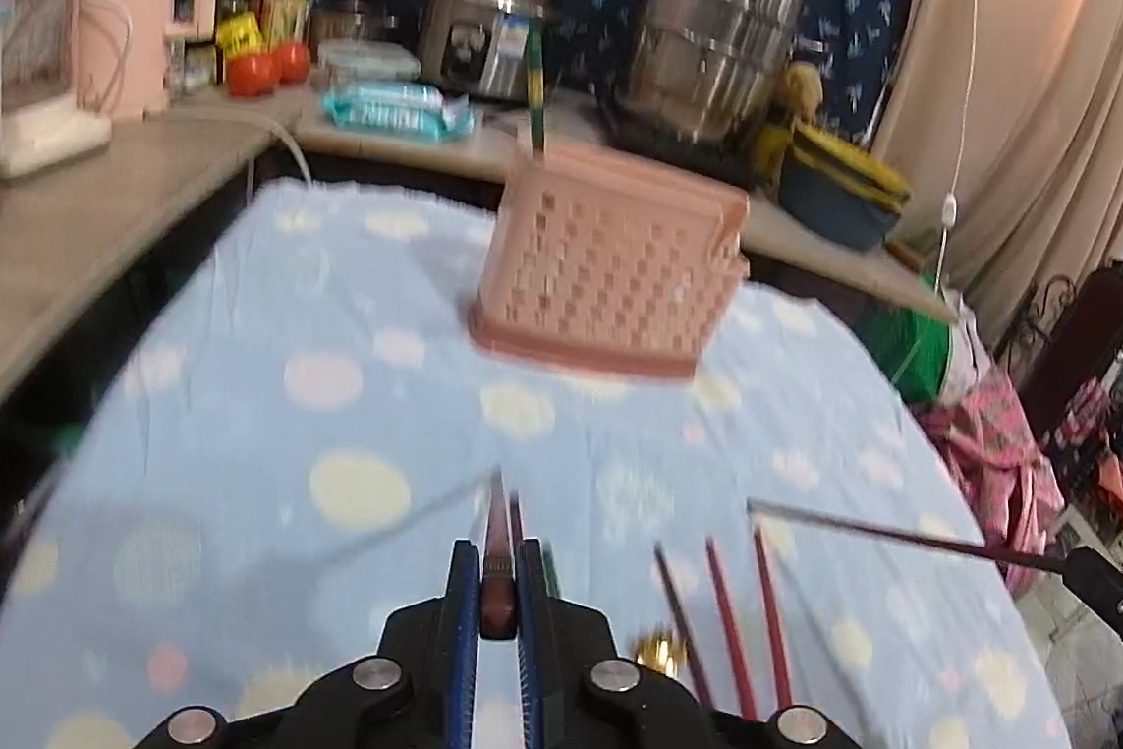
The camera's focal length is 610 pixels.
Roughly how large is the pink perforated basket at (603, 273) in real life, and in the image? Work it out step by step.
True size ≈ 16.4 cm
Opposite edges: (586, 371), (644, 158)
Size in pixels = √((644 − 586)² + (371 − 158)²) = 221 px
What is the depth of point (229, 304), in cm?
39.5
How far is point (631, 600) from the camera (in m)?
0.296
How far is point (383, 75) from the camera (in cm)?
78.7
